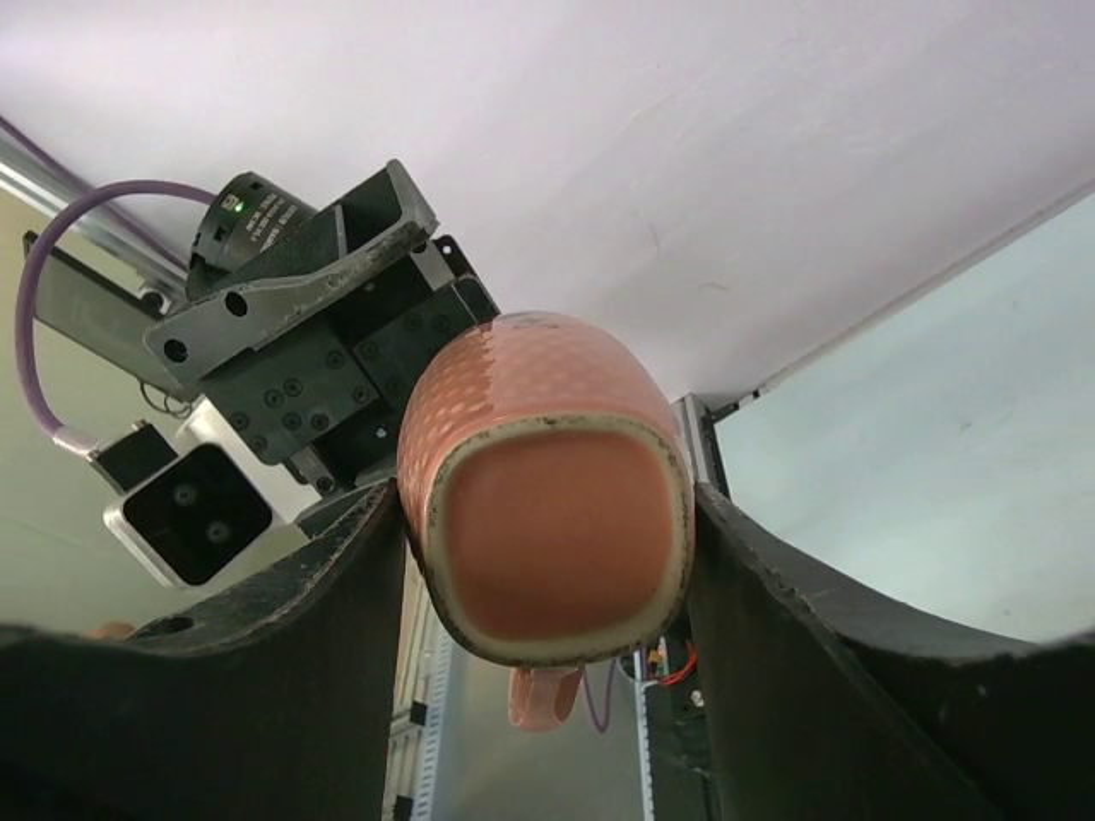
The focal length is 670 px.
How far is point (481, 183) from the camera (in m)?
0.70
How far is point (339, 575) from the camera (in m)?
0.09
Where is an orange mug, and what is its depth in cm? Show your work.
Location: (544, 486)
Edge pixels: (420, 564), (683, 460)
Apparent size = √((683 − 420)² + (564 − 460)²) = 283 px
Actual size ≈ 4.6 cm
Distance from the camera = focal length × actual size / apparent size = 670 × 4.6 / 283 = 10.9 cm
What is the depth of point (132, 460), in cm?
24.3
